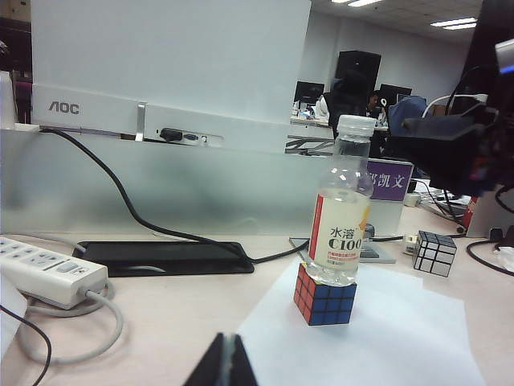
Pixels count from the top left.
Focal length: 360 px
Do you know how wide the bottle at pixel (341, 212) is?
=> Around 60 mm
